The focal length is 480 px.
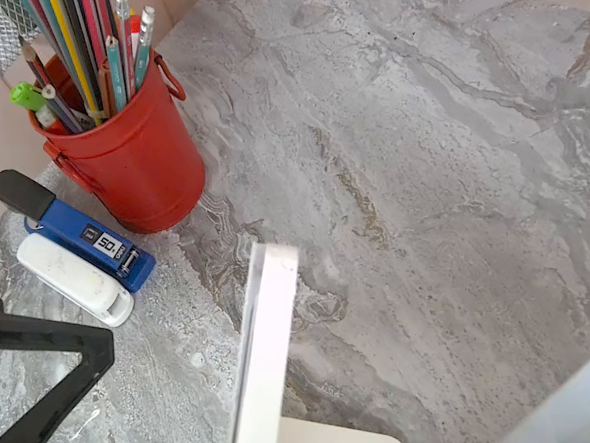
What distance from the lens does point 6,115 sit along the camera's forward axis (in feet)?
1.557

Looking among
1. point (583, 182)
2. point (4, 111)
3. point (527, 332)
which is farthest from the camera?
point (4, 111)

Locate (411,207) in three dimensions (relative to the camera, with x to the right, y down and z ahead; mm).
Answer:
(81, -6, 367)

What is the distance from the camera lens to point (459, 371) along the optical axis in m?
0.302

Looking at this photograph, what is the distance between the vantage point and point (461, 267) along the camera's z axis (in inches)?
13.25

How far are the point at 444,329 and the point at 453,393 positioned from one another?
0.039 metres

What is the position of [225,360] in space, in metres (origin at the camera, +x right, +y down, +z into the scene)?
(-0.052, 0.094, 0.330)

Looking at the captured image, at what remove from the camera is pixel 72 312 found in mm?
373

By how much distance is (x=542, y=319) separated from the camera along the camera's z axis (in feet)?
1.018

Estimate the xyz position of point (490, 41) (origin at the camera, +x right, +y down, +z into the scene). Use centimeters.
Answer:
(15.0, -12.8, 43.1)

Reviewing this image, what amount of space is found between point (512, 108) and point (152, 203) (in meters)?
0.278

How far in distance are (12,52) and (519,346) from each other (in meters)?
0.380

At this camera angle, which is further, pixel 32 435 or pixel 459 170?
pixel 459 170

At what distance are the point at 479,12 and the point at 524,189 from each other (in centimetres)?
16.7

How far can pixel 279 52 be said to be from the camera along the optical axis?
477 mm

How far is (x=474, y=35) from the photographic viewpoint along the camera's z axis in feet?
1.434

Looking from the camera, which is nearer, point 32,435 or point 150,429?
point 32,435

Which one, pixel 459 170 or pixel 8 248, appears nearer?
pixel 459 170

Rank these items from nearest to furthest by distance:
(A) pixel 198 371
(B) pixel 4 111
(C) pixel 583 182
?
(A) pixel 198 371, (C) pixel 583 182, (B) pixel 4 111

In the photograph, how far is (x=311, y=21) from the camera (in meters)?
0.489

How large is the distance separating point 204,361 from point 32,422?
0.189 meters

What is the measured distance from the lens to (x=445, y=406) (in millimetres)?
293

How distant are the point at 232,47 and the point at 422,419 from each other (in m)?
0.368
